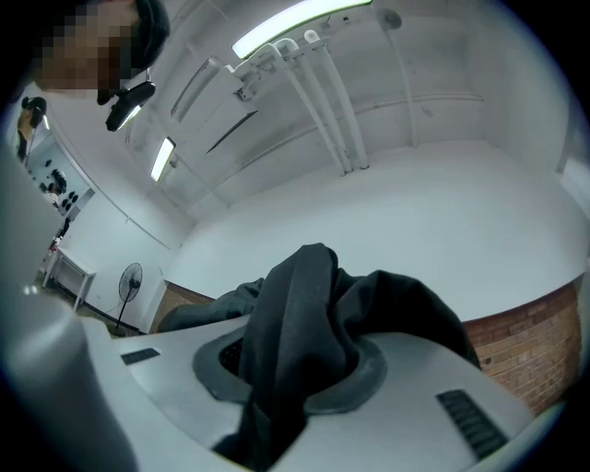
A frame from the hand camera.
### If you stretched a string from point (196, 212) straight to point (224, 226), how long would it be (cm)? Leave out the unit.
156.7

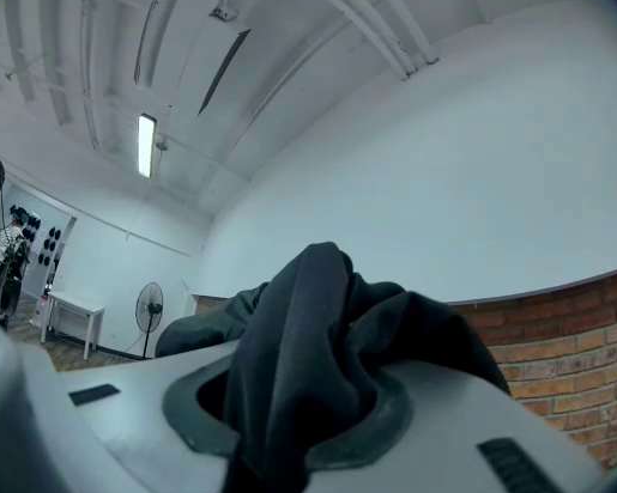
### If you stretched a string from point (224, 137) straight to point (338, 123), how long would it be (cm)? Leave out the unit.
135.1

